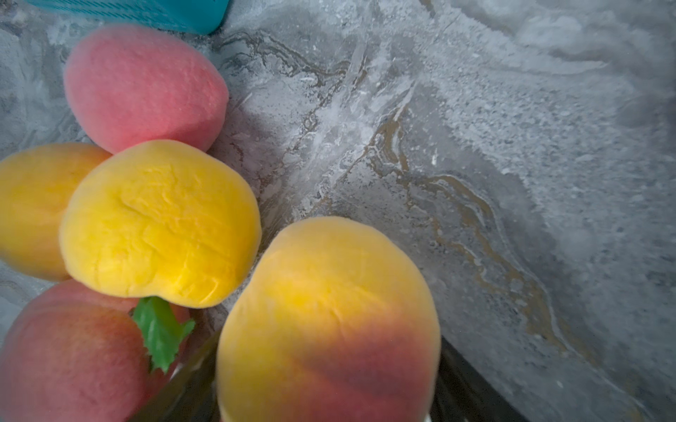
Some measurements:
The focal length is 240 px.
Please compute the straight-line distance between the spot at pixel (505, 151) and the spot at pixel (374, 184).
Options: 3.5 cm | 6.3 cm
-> 6.3 cm
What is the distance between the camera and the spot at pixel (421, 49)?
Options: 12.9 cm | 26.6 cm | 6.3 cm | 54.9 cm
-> 12.9 cm
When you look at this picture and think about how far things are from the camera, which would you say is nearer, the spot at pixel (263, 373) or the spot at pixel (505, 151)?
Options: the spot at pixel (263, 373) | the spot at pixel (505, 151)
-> the spot at pixel (263, 373)
